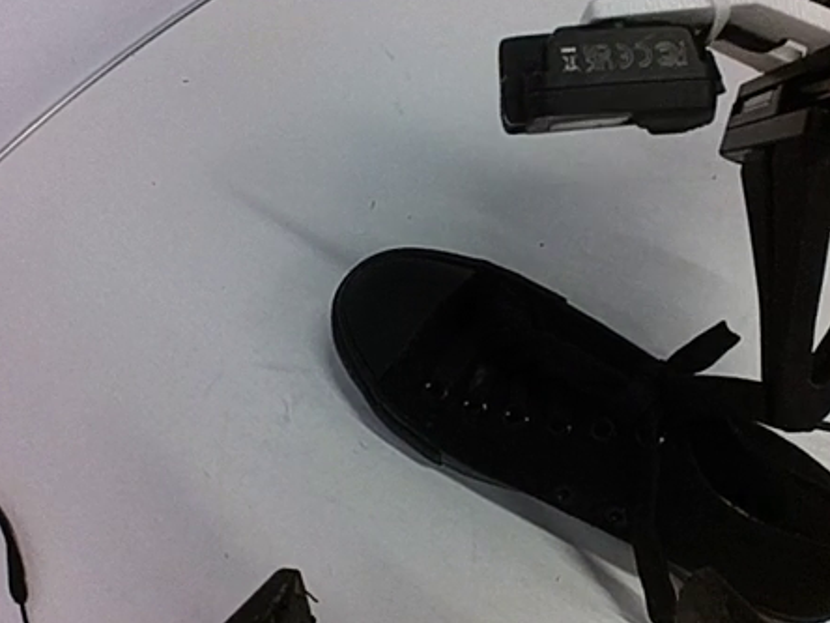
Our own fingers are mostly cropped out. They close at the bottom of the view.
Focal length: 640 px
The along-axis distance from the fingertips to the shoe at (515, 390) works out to 0.129 m.
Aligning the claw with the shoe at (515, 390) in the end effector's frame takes 0.004 m to the right and 0.051 m down.
